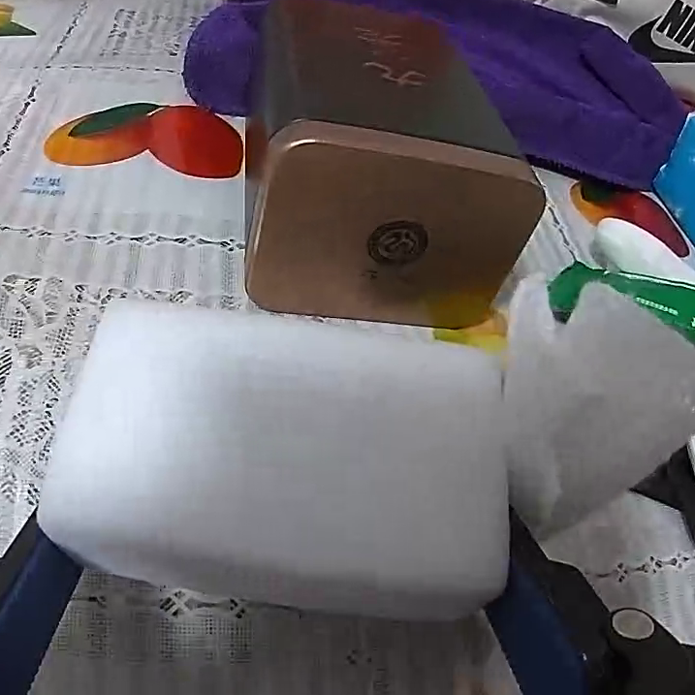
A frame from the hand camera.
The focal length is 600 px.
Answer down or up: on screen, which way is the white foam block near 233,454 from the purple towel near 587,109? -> down
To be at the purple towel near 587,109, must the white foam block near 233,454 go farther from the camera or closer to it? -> farther
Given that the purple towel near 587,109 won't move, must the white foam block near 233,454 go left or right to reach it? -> right
